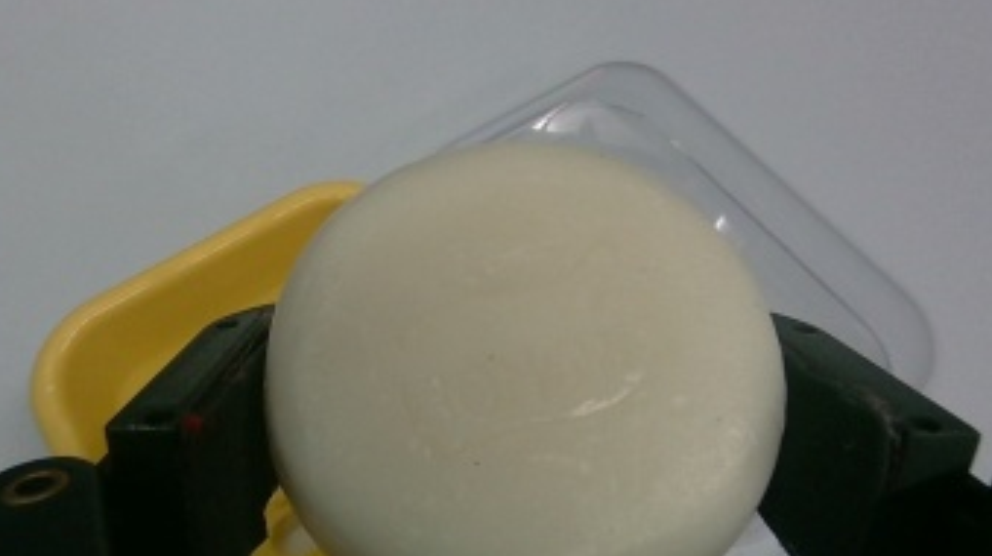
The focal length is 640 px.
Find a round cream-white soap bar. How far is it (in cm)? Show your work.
Location: (528, 370)
Edge pixels: (267, 392), (782, 392)
Size in the image = 782 - 267 = 515 px
Real size ~ 6.1 cm
Depth = focal length * real size / size in the image = 640 * 6.1 / 515 = 7.6 cm
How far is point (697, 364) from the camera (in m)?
0.072
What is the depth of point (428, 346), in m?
0.074
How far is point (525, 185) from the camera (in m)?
0.081
